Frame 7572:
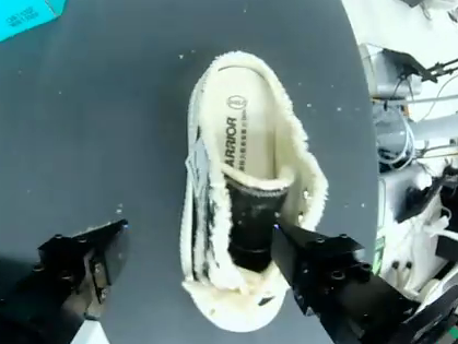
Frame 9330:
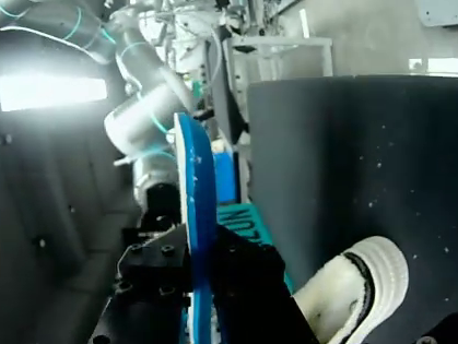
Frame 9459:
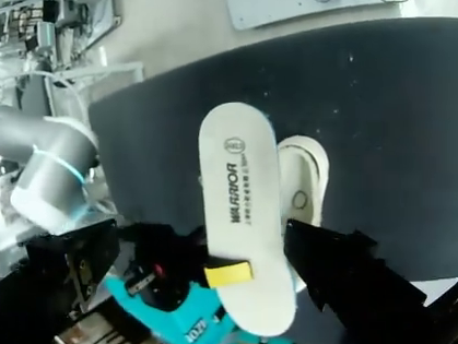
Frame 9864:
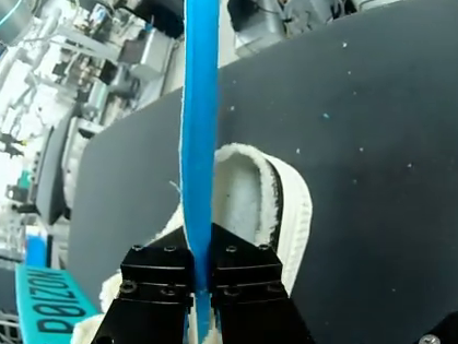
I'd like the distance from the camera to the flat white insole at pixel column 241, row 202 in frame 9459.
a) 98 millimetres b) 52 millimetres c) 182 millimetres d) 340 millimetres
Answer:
c
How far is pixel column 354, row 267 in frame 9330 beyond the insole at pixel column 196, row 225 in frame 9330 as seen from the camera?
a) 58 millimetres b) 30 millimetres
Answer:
a
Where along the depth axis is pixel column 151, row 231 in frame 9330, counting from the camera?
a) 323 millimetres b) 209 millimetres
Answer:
a
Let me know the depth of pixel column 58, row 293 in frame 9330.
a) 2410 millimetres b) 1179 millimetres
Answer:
a
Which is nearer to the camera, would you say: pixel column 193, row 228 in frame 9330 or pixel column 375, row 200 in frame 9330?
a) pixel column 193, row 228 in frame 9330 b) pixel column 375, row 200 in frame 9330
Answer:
a
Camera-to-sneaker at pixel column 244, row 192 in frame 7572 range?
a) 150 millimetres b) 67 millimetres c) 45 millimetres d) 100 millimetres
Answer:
a
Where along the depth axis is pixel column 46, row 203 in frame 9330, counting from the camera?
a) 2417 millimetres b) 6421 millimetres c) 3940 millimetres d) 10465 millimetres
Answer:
a
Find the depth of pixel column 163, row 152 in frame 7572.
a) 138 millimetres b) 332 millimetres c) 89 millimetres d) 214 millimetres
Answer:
d
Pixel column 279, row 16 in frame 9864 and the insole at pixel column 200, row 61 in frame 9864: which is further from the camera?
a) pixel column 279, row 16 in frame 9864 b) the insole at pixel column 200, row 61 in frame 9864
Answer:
a
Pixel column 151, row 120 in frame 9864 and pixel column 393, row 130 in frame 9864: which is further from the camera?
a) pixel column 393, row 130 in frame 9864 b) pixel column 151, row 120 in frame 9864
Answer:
b
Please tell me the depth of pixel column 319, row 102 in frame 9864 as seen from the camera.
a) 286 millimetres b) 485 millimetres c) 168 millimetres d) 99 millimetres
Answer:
c
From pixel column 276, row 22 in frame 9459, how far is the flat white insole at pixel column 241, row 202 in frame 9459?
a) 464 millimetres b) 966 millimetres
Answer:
b
